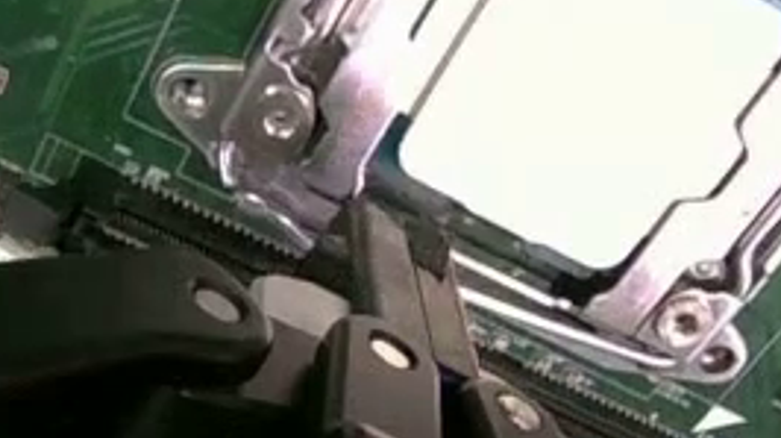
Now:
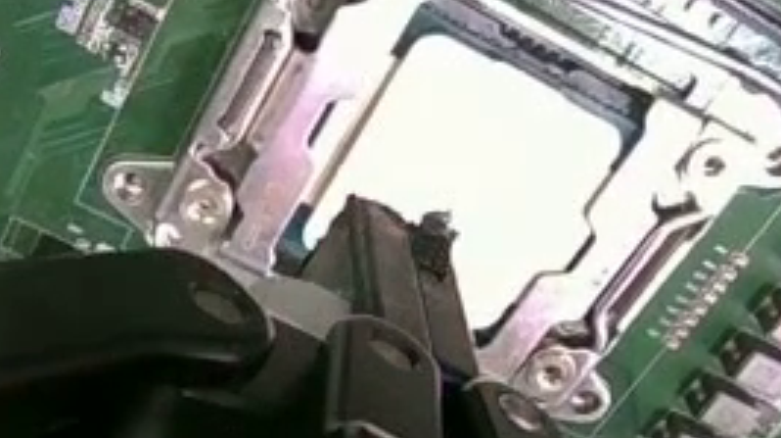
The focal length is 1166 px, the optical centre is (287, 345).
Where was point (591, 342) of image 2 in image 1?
[732, 285]
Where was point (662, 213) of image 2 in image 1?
out of view
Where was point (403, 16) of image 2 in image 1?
out of view
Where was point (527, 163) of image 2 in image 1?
[673, 61]
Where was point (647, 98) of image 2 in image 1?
out of view
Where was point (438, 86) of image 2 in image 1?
out of view
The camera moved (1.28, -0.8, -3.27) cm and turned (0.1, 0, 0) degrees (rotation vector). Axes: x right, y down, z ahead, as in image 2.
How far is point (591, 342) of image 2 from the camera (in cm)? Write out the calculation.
Same point in image 1: (732, 285)
Lens distortion: small
Without the rotation = (732, 285) rotated by (-0.1, 0, 0) degrees = (732, 287)
Shift in x = 732 - 591 = 141 px
Pixels from centre = 732 - 287 = 445 px
Depth = (focal length × move right - pixels from centre × move ahead) / shift = (1166 × 1.28 - 445 × (-3.27)) / 141 = (1492.48 - (-1455.15)) / 141 = 2947.63 / 141 = 20.9 cm
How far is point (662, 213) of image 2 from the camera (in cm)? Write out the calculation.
Same point in image 1: out of view, so can't triangulate
Depth by eye ≈ 19.5 cm
